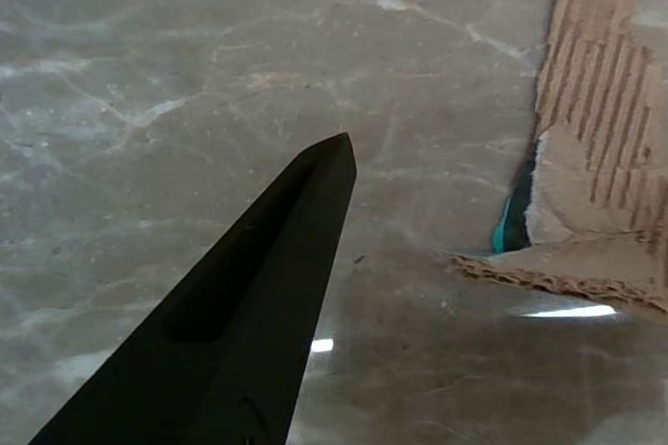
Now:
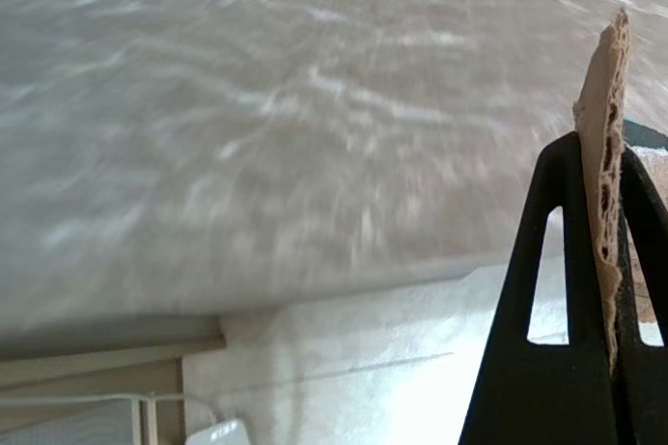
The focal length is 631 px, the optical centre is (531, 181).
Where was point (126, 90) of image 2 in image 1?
out of view
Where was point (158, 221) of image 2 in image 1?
out of view
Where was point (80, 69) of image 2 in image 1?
out of view
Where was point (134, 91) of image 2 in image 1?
out of view
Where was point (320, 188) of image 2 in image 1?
out of view
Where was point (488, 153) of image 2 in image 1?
out of view
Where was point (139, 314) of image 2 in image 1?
out of view
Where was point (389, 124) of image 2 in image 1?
out of view
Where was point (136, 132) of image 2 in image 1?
out of view
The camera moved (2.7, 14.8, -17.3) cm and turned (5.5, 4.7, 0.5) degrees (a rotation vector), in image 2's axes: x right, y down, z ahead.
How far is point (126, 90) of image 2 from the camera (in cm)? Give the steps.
Same point in image 1: out of view, so can't triangulate
Depth ≈ 28.2 cm
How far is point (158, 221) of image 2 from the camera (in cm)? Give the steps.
Same point in image 1: out of view, so can't triangulate
Depth ≈ 27.0 cm
